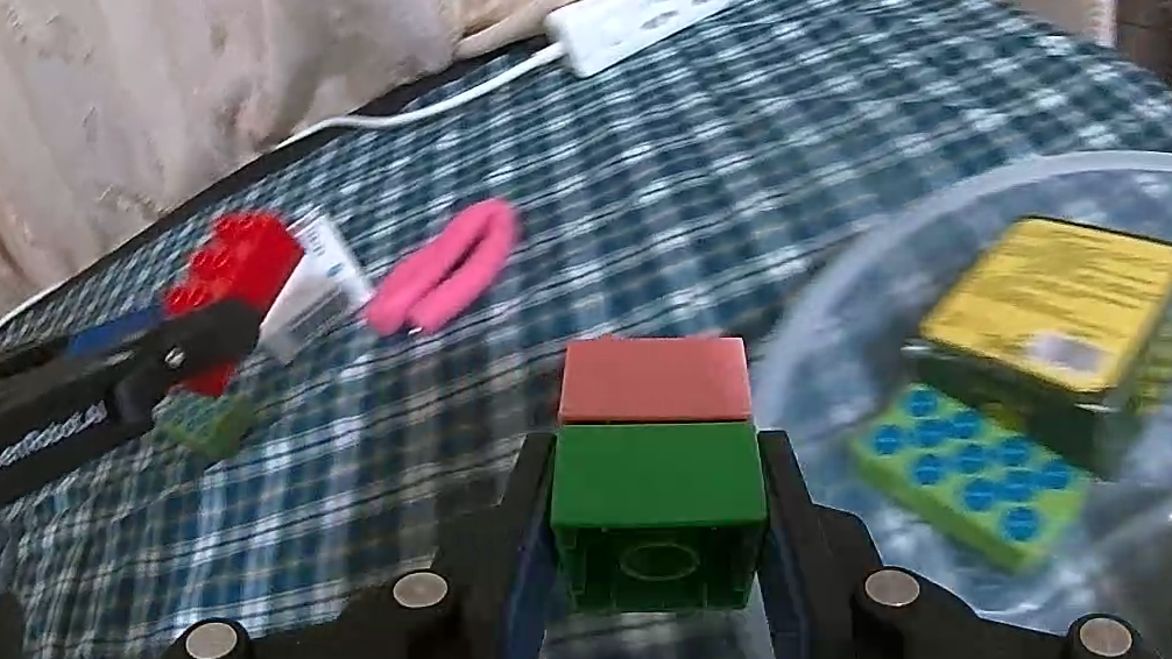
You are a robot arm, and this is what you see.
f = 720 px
Let me know the depth of the green block near <656, 531>. (Unit: centimeters)
=> 10.4cm
Length of the pink block near <656, 380>, in centimeters?
=> 3.1cm
Is the pink block near <656, 380> or is the yellow-lidded box the farther one from the camera?
=> the yellow-lidded box
